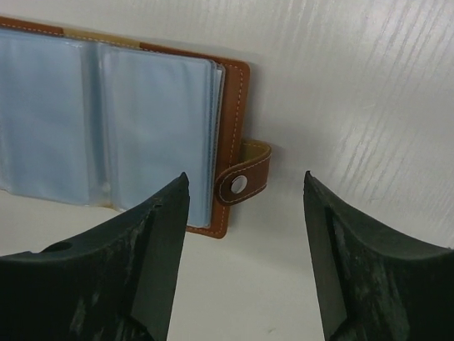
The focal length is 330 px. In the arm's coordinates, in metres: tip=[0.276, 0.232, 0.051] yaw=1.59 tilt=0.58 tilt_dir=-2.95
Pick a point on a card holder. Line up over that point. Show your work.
Card holder: pixel (100, 117)
Going straight down, the gripper lands at: (248, 177)
Gap right in the image ≈ -0.083 m
Gap up in the image ≈ 0.025 m
Image right, in the arm's axes = (cos(yaw), sin(yaw)) = (cos(1.59), sin(1.59)) = (-0.019, 1.000)
Image up, in the arm's axes = (-sin(yaw), cos(yaw)) = (-1.000, -0.019)
Move = gap right × image right + gap up × image up = -0.083 × (-0.019, 1.000) + 0.025 × (-1.000, -0.019) = (-0.023, -0.083) m
New position = tip + move = (0.276, 0.232) + (-0.023, -0.083) = (0.253, 0.149) m
Distance to move = √((-0.023)² + (-0.083)²) = 0.086 m
Already lined up (within 0.02 m)? 0.086 ≥ 0.02, so no
